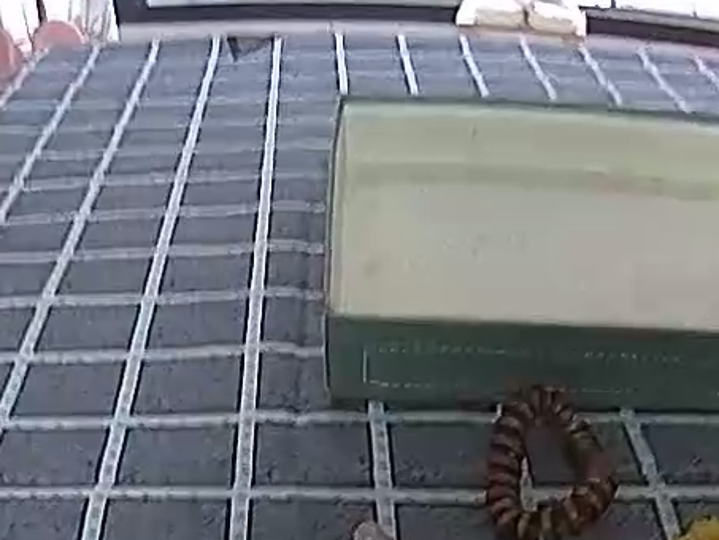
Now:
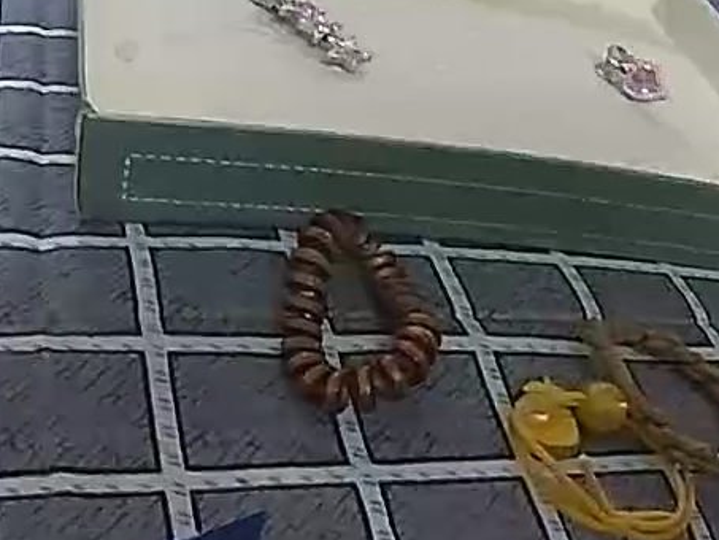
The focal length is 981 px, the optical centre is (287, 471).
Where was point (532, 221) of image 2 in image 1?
[718, 387]
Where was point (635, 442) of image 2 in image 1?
out of view
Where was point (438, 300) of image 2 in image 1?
[626, 458]
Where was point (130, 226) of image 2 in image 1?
[372, 404]
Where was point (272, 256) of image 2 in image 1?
[485, 426]
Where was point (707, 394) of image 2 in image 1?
out of view
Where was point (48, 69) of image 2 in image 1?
[309, 278]
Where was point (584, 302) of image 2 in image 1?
out of view
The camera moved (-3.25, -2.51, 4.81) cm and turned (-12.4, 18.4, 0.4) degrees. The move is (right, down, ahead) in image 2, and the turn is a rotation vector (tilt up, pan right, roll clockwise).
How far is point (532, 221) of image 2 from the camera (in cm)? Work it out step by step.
In image 1: (718, 387)
Lens distortion: too large to triangulate
Depth ≈ 27.8 cm
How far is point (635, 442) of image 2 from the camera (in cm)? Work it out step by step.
In image 1: out of view, so can't triangulate
Depth ≈ 24.7 cm
